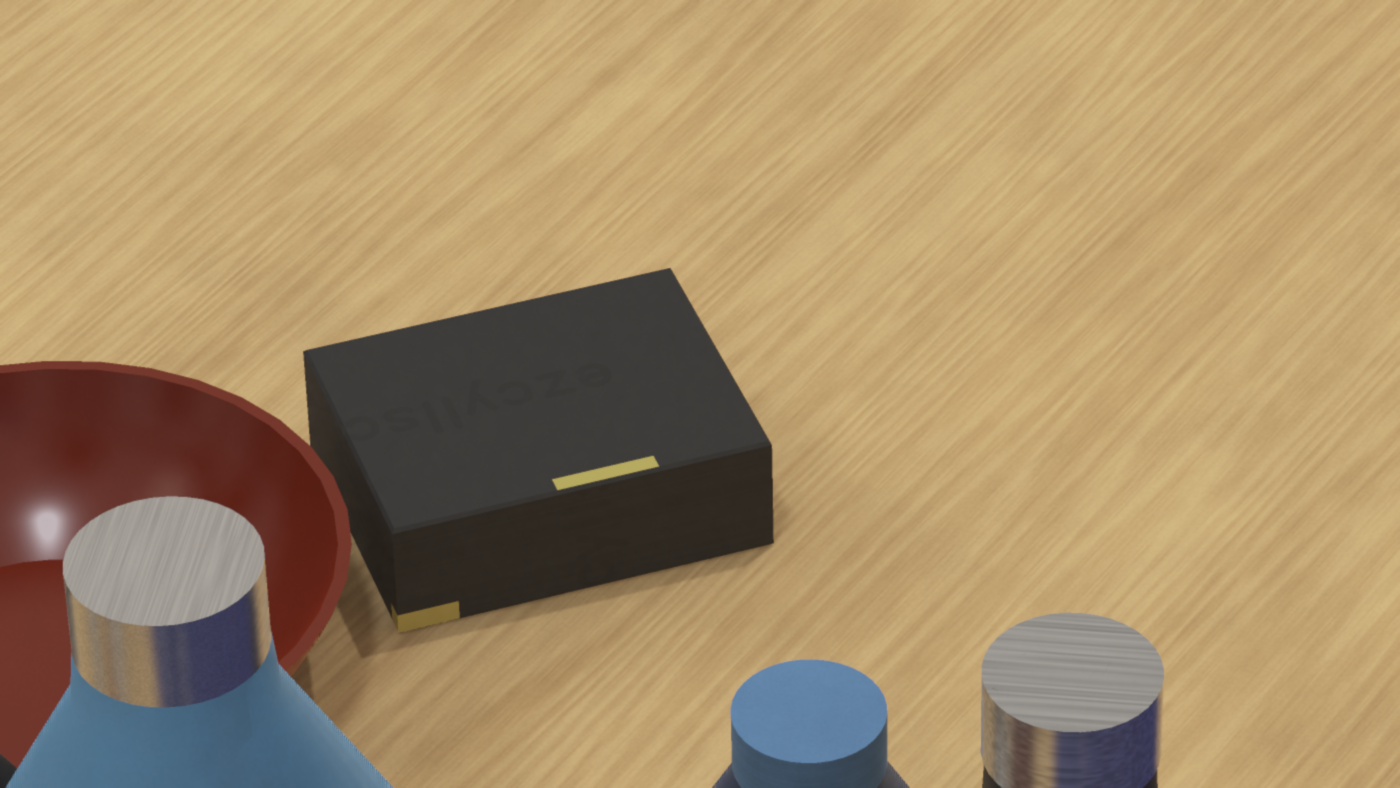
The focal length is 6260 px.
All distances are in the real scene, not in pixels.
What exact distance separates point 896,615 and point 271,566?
0.458 ft

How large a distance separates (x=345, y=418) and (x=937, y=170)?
19.2 centimetres

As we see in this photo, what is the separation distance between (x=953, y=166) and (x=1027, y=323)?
0.07 meters

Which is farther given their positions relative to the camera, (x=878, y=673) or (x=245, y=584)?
(x=878, y=673)

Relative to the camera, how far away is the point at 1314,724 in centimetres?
136.4

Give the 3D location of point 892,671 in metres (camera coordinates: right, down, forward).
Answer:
(0.042, 0.061, 1.381)

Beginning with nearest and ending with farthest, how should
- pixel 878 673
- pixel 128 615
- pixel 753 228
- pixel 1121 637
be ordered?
pixel 128 615, pixel 1121 637, pixel 878 673, pixel 753 228

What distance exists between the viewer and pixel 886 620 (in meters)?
1.39

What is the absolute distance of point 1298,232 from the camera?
1.50 meters

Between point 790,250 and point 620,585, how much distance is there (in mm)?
130

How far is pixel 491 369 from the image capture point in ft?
4.66

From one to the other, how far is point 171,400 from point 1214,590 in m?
0.24

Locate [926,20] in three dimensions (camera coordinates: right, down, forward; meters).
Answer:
(0.057, -0.094, 1.576)

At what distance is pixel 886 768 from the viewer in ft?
3.94

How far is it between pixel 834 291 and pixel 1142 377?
0.08 meters

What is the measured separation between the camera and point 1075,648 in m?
1.03

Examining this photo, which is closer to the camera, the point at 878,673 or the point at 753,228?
the point at 878,673

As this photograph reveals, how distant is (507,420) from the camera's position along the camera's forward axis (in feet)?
4.61

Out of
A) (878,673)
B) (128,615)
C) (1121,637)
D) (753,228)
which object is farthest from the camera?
(753,228)

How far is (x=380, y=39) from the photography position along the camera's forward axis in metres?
1.57

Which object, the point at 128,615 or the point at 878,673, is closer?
the point at 128,615

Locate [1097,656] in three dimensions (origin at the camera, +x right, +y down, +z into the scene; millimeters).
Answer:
(65, 43, 1031)

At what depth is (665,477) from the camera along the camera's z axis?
1.39m
